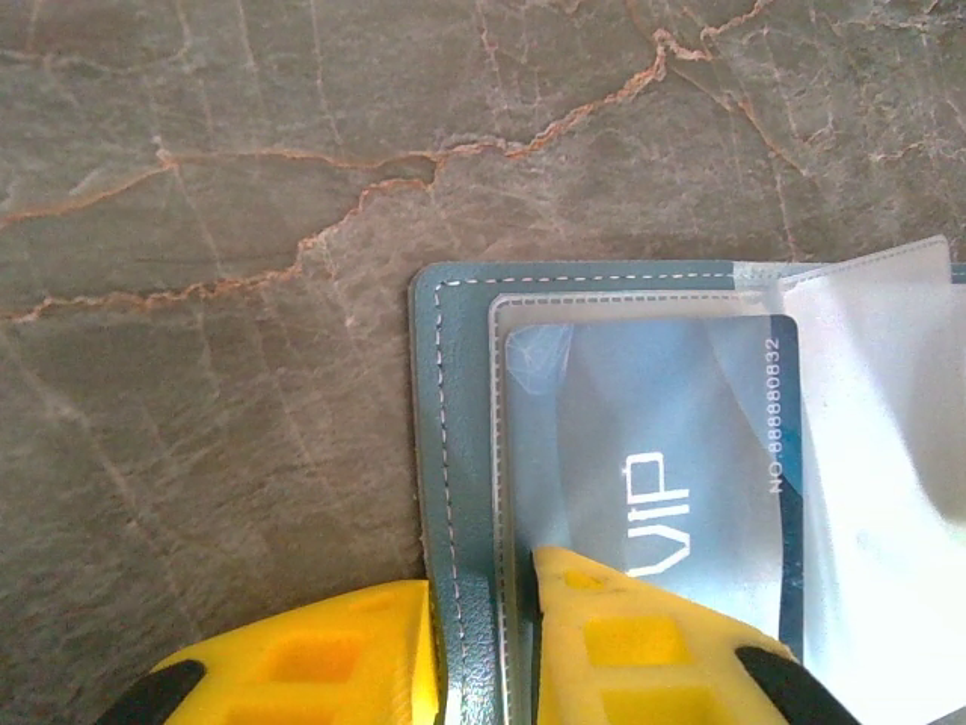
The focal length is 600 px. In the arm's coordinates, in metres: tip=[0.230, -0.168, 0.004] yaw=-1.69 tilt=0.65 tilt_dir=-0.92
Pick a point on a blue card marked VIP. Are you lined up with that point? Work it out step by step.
Blue card marked VIP: at (664, 468)
Spot straight below the gripper: (483, 583)
Offset right in the picture ≈ 0.031 m
Offset up in the picture ≈ 0.016 m
Picture right, in the arm's axes = (cos(yaw), sin(yaw)) = (cos(-1.69), sin(-1.69)) = (-0.119, -0.993)
Picture up, in the arm's axes = (-sin(yaw), cos(yaw)) = (0.993, -0.119)
Move = offset right × picture right + offset up × picture up = 0.031 × (-0.119, -0.993) + 0.016 × (0.993, -0.119) = (0.012, -0.033) m
Goal = tip + move = (0.230, -0.168) + (0.012, -0.033) = (0.242, -0.201) m
Distance to move = √(0.012² + (-0.033)²) = 0.035 m
Lined up (within 0.02 m)? 0.035 ≥ 0.02, so no
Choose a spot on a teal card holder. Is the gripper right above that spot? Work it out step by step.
Teal card holder: at (452, 452)
Spot straight below the gripper: (483, 583)
Offset right in the picture ≈ -0.005 m
Offset up in the picture ≈ 0.022 m
Picture right, in the arm's axes = (cos(yaw), sin(yaw)) = (cos(-1.69), sin(-1.69)) = (-0.119, -0.993)
Picture up, in the arm's axes = (-sin(yaw), cos(yaw)) = (0.993, -0.119)
Move = offset right × picture right + offset up × picture up = -0.005 × (-0.119, -0.993) + 0.022 × (0.993, -0.119) = (0.022, 0.002) m
Goal = tip + move = (0.230, -0.168) + (0.022, 0.002) = (0.252, -0.166) m
Distance to move = √(0.022² + 0.002²) = 0.022 m
Lined up (within 0.02 m)? 0.022 ≥ 0.02, so no
